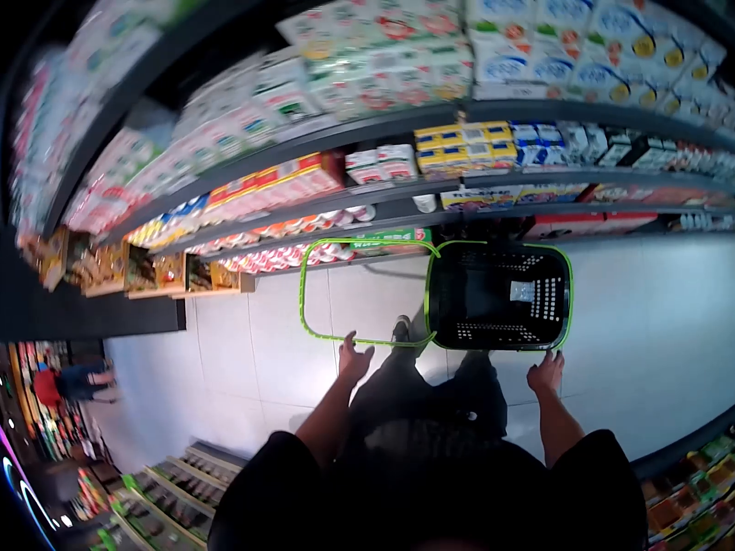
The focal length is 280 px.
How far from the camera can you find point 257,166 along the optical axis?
48.6cm

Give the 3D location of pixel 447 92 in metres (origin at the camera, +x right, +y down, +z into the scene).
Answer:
(0.099, -0.241, 0.302)

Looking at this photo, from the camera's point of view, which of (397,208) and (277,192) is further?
(397,208)

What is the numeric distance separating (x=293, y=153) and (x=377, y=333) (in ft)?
3.446

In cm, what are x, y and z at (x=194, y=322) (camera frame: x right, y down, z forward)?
(-124.6, 32.1, 172.4)

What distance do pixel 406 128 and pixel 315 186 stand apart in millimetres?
278

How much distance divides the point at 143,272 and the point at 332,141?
1.210m

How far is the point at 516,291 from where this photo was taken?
1.011 metres

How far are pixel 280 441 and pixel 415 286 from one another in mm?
1077

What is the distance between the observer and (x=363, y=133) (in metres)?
0.419

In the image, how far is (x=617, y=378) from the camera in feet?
3.100

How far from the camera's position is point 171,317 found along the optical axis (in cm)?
167.9

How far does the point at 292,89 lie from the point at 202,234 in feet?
2.409

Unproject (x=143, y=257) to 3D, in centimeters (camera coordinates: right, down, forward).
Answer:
(-106.2, -8.9, 101.4)

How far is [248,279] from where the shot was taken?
1.542m

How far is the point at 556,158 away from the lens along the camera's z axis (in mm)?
467

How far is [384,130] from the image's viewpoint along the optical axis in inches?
16.37

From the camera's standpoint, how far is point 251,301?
64.08 inches

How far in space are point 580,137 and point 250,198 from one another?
746 millimetres
